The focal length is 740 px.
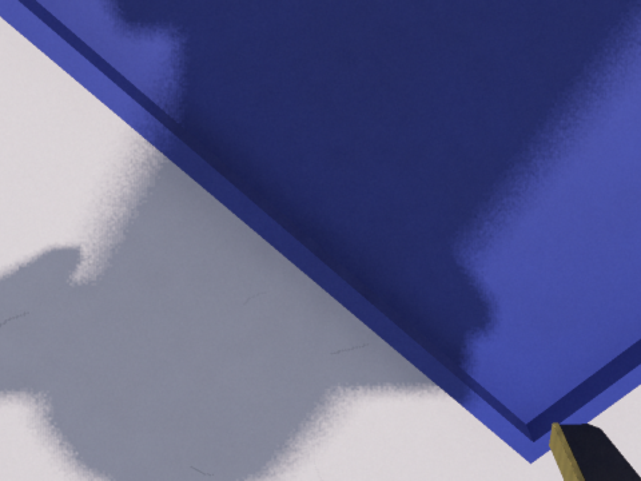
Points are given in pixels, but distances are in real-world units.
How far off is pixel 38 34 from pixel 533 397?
0.196 m

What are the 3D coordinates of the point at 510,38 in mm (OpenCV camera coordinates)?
(53, -56, 208)

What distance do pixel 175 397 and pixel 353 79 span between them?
12.8cm

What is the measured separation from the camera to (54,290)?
0.797ft

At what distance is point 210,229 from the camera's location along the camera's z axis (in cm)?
23.4

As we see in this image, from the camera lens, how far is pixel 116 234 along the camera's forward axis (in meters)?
0.235

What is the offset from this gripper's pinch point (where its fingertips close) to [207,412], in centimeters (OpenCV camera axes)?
(-3.0, 2.7, 13.7)

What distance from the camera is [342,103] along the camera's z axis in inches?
8.46

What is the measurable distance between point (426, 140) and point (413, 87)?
1.7cm

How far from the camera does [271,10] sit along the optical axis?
20.4cm

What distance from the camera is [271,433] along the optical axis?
0.882ft

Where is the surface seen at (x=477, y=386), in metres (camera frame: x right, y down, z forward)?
(0.053, 0.050, 0.253)

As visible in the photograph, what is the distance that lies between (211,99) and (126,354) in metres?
0.096

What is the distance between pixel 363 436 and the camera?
27.0cm

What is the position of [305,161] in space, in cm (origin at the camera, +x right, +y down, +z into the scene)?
(-0.5, -2.4, 22.2)

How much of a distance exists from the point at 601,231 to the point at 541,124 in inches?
1.63

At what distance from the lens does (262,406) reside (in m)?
0.264

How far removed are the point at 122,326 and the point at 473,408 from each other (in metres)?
0.121

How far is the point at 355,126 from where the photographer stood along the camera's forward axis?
218mm
